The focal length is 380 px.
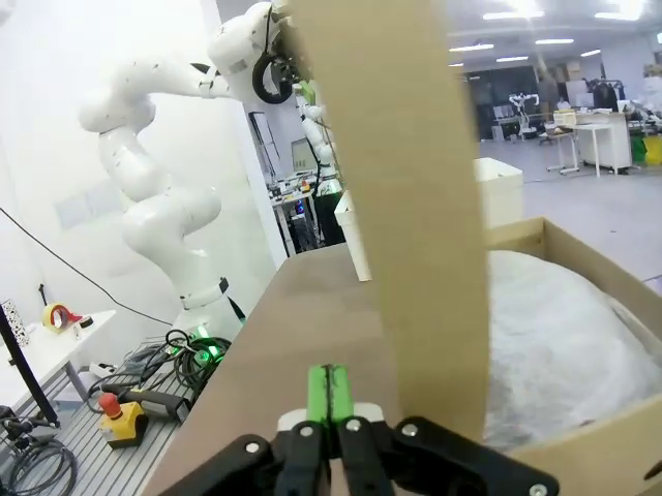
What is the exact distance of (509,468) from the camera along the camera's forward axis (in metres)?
0.072

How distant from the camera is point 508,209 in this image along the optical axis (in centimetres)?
56.3

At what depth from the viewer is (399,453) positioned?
8.9cm

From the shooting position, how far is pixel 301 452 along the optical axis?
87 millimetres

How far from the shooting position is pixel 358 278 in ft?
2.133
